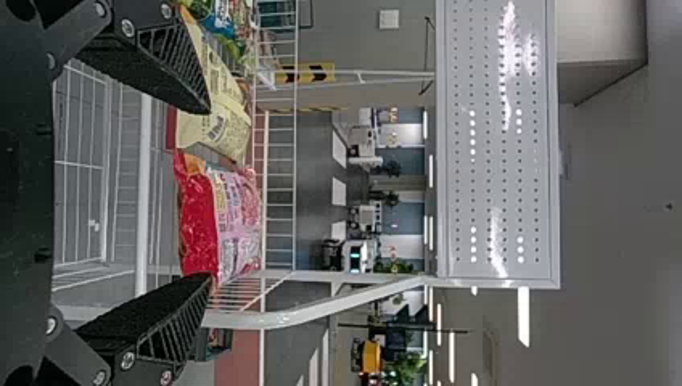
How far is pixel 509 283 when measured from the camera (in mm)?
559

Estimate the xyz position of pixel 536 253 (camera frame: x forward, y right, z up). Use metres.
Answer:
(0.557, 0.305, -0.099)

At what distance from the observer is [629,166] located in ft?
7.17

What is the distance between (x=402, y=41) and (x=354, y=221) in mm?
7468

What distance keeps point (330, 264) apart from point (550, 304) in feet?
11.65

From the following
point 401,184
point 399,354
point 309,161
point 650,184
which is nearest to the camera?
point 650,184

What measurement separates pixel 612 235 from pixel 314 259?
167.64 inches

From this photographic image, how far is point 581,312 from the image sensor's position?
107.22 inches

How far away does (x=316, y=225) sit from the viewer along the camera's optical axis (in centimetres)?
598.5

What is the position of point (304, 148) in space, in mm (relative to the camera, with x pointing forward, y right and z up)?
(5562, -658, 679)

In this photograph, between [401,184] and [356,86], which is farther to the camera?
[401,184]

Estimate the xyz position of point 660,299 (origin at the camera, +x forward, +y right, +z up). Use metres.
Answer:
(1.933, 1.751, -0.605)

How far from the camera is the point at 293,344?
4.27m

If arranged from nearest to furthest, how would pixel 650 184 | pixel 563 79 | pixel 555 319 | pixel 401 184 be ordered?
1. pixel 650 184
2. pixel 563 79
3. pixel 555 319
4. pixel 401 184

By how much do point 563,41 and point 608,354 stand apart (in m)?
2.11

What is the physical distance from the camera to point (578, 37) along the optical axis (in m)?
2.08

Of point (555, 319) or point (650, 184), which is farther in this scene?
point (555, 319)

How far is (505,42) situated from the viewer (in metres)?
0.58

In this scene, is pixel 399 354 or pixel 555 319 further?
pixel 399 354

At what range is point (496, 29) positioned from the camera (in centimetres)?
58.6

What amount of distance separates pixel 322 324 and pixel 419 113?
6496 mm

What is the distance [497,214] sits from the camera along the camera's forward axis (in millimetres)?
570

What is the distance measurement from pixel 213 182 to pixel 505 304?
4.87 metres
